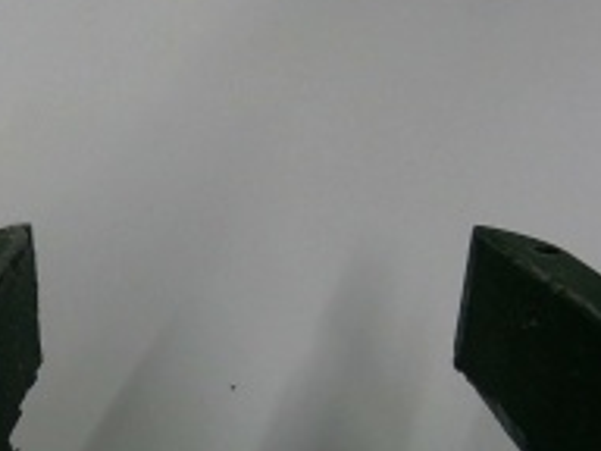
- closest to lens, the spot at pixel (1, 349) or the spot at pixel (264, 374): The spot at pixel (1, 349).
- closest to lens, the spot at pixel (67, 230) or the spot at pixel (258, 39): The spot at pixel (67, 230).
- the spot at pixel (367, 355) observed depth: 14.2 centimetres.
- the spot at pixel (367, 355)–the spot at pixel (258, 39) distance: 9.5 centimetres.
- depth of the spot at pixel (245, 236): 15.3 centimetres.
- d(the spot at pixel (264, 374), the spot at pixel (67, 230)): 5.3 centimetres.
